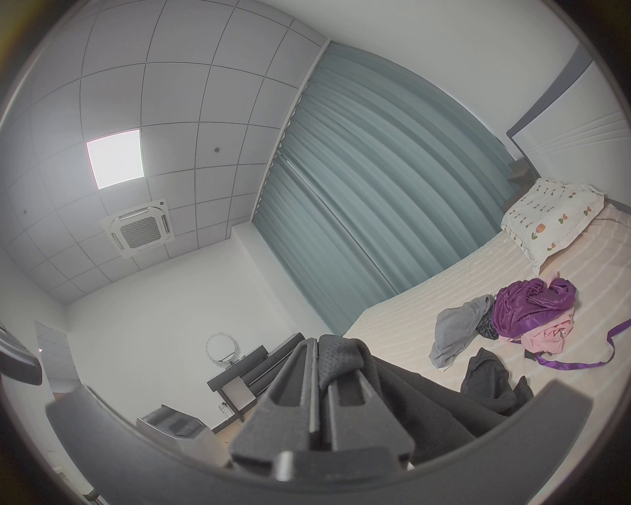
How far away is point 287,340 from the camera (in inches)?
105.74

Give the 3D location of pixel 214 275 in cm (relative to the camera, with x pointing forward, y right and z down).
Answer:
(289.7, -188.1, 42.1)

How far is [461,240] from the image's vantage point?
1198mm

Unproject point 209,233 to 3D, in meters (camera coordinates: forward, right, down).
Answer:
(2.862, -1.982, -0.366)

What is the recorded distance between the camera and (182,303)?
2378 millimetres

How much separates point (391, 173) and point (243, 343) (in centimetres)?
315.9

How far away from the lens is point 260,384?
1994mm

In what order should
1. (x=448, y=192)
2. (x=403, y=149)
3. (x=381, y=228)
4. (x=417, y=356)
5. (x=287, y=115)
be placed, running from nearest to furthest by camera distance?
1. (x=417, y=356)
2. (x=448, y=192)
3. (x=403, y=149)
4. (x=381, y=228)
5. (x=287, y=115)

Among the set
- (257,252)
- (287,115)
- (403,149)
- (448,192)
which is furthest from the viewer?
(257,252)

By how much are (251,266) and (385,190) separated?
2604 millimetres

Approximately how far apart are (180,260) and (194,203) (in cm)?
129.4

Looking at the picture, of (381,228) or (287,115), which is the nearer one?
(381,228)

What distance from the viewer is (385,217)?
1631 millimetres

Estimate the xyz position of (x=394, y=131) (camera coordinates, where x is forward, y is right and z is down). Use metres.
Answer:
(1.263, 0.722, -1.107)

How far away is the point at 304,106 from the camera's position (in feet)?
5.685

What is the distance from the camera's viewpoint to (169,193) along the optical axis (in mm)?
1683

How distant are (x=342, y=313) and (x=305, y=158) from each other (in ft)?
7.485

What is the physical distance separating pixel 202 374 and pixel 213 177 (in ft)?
9.608

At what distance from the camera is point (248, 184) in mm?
2578

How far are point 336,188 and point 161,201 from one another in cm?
223.5

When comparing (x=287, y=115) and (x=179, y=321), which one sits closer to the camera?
(x=287, y=115)

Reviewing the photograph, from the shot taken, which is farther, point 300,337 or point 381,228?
point 300,337

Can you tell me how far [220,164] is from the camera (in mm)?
1912
